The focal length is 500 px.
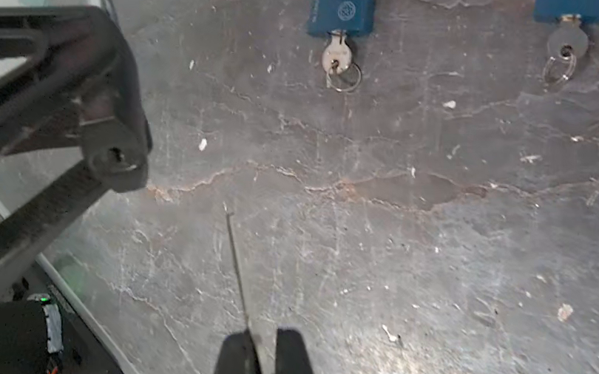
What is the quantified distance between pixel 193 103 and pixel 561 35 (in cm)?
23.6

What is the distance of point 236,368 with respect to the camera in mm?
88

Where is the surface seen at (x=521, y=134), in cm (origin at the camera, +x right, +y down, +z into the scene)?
(9.3, -2.2, 21.7)

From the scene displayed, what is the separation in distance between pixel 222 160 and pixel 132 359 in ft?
0.49

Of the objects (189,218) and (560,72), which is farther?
(189,218)

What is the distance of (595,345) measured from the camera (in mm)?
202

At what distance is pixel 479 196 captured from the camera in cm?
22.8

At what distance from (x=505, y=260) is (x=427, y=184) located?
44 millimetres

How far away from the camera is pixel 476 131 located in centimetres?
22.8

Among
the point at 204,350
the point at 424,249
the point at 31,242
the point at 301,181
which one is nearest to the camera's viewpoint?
the point at 31,242

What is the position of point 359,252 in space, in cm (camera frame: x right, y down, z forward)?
(2.9, 2.8, 26.2)

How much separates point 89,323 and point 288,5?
0.28 m

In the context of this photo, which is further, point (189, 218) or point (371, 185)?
point (189, 218)

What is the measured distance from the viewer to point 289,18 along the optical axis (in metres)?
0.30

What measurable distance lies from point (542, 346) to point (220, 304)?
0.588ft

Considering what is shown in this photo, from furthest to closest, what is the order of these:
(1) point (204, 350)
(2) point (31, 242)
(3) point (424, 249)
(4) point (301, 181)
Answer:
1. (1) point (204, 350)
2. (4) point (301, 181)
3. (3) point (424, 249)
4. (2) point (31, 242)

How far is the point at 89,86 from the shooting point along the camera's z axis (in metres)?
0.10

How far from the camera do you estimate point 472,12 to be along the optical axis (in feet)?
0.76

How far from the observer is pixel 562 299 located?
20.8 centimetres

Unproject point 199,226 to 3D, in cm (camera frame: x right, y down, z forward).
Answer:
(-6.8, 2.2, 33.7)

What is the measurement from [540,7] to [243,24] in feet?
0.61

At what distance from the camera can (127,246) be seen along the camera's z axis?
38.5cm

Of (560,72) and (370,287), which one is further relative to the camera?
(370,287)
